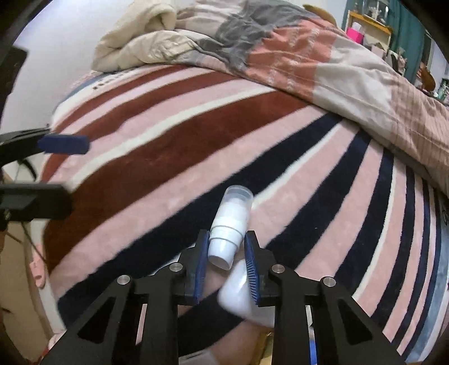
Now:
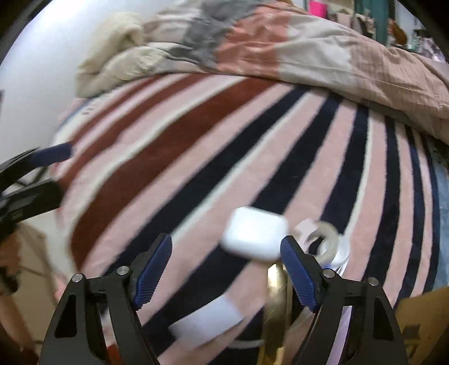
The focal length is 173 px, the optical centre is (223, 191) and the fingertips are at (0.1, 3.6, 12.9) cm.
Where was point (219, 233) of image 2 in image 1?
[216, 284]
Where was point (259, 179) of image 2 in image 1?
[274, 224]
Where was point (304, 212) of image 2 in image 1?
[317, 272]
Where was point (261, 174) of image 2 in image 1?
[278, 218]
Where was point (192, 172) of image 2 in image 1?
[195, 195]
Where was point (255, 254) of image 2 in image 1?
[253, 319]
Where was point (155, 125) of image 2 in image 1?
[161, 121]
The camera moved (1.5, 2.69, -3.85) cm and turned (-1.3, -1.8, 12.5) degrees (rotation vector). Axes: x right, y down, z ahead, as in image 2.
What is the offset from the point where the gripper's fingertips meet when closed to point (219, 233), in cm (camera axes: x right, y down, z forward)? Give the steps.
Same point in image 1: (216, 284)
Lens distortion: too large to triangulate
Depth by eye ≈ 15.2 cm
Right of the camera = (x − centre x) × depth ÷ focal length = (219 − 223) × 15.2 ÷ 173 = -0.4 cm
Down from the camera = (y − centre y) × depth ÷ focal length = (233 − 191) × 15.2 ÷ 173 = 3.7 cm
Offset = (right, down, depth) − fingertips = (-0.4, 3.7, 15.2) − (0.1, 3.6, 12.9) = (-0.5, 0.1, 2.3) cm
Between the fingers? no
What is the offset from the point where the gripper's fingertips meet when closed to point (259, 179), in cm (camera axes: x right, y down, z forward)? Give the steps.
Same point in image 1: (274, 224)
Lens distortion: small
Corrected for the turn = (274, 224) rotated by (1.3, 1.8, -12.5) degrees = (285, 208)
Disparity in y = 208 − 179 = 29 px
Pixels from centre = 208 − 191 = 17 px
Depth = (focal length × move down − pixels from centre × move ahead) ÷ disparity = (173 × 2.69 − 17 × (-3.85)) ÷ 29 = (465.37 − (-65.45)) ÷ 29 = 530.82 ÷ 29 = 18.3 cm
Right of the camera = (x − centre x) × depth ÷ focal length = (259 − 223) × 18.3 ÷ 173 = 3.8 cm
Down from the camera = (y − centre y) × depth ÷ focal length = (179 − 191) × 18.3 ÷ 173 = -1.3 cm
Offset = (right, down, depth) − fingertips = (3.8, -1.3, 18.3) − (0.1, 3.6, 12.9) = (3.7, -4.9, 5.4) cm
Between the fingers? no
